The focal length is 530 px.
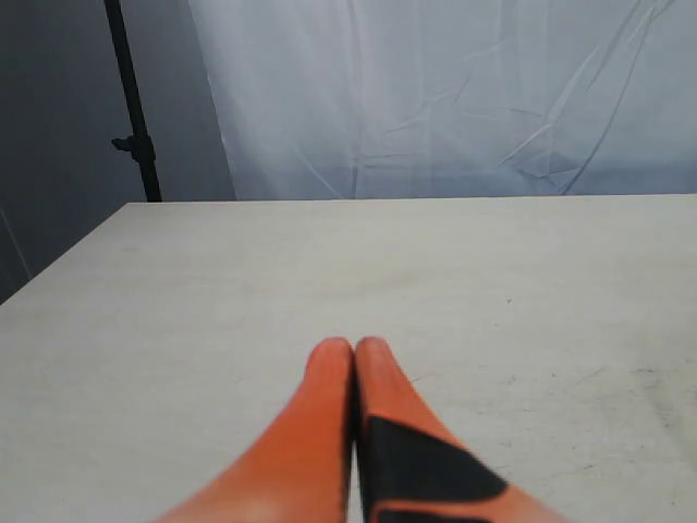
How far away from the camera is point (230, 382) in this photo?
16.33 inches

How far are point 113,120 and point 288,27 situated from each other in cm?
56.9

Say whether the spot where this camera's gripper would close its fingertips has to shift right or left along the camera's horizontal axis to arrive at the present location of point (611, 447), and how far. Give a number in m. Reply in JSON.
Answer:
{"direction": "right", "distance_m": 0.164}

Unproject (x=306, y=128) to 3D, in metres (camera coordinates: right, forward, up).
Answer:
(-0.057, 0.753, 0.153)

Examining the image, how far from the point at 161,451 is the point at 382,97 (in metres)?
0.515

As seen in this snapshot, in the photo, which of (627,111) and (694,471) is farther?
(627,111)

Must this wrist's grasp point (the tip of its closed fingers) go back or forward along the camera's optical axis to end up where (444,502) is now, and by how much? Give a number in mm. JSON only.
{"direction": "back", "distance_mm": 58}

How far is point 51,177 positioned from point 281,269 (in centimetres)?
87.2

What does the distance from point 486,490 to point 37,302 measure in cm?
57.8

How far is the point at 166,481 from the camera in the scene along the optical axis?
341 mm

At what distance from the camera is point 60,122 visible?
1.120m

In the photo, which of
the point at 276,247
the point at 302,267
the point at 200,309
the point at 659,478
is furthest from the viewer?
the point at 276,247

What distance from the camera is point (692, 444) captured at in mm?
336

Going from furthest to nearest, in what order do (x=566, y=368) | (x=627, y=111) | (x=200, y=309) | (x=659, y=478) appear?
1. (x=627, y=111)
2. (x=200, y=309)
3. (x=566, y=368)
4. (x=659, y=478)

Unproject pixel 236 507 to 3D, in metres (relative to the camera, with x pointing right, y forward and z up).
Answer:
(-0.012, 0.060, -0.030)

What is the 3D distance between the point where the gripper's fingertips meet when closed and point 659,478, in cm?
28.9

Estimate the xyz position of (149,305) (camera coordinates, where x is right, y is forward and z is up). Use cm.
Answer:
(-19.1, 52.1, -6.6)

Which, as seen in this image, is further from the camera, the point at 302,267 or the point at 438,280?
the point at 302,267

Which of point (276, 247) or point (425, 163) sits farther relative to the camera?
point (425, 163)

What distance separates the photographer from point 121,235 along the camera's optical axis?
66.8 centimetres

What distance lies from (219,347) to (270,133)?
392mm

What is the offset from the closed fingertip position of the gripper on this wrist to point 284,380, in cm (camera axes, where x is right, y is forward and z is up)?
(-5.0, 29.3, -7.8)

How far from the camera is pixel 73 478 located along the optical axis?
13.67 inches

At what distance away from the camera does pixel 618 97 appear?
681 millimetres

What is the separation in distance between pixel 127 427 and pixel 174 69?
51.4cm

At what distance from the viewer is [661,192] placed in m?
0.734

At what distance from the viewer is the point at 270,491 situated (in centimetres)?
6.4
